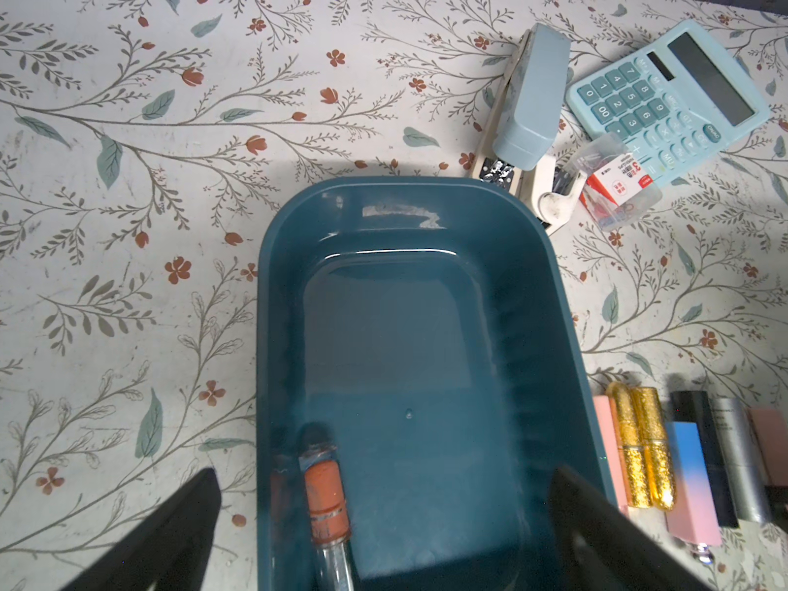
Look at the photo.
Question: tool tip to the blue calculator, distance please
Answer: 41.9 cm

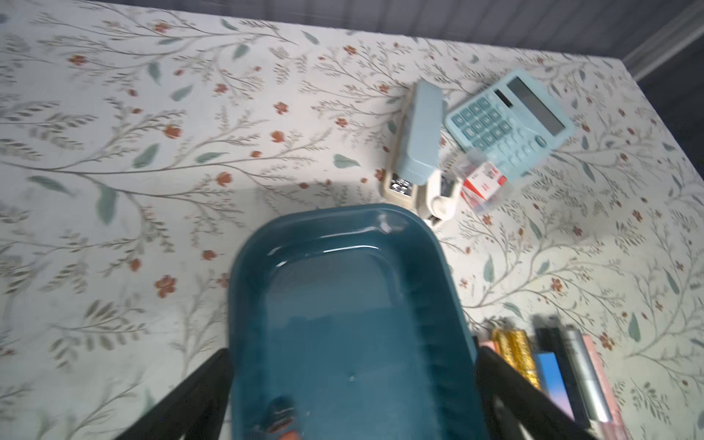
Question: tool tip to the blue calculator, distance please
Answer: 38.0 cm

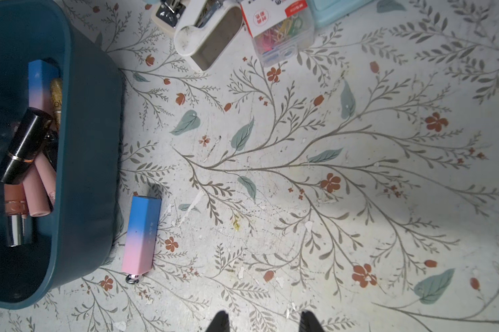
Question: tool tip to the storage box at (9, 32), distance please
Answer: 31.1 cm

